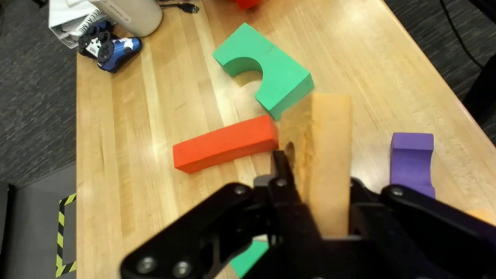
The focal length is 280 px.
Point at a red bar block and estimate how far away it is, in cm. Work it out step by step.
Location: (226, 143)
Edge pixels: (220, 128), (229, 161)
Size in pixels = √((229 − 220)² + (161 − 128)²) = 34 px
True size ≈ 5.0 cm
Distance from the camera = focal length × true size ÷ size in pixels = 280 × 5.0 ÷ 34 = 41.2 cm
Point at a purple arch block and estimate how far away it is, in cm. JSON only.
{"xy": [412, 162], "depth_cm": 30.7}
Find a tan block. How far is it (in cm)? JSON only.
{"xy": [331, 154], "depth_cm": 11.5}
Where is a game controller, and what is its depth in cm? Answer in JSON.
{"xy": [112, 48], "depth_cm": 54.2}
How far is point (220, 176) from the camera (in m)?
0.417
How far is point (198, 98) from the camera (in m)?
0.482
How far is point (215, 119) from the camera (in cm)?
45.4
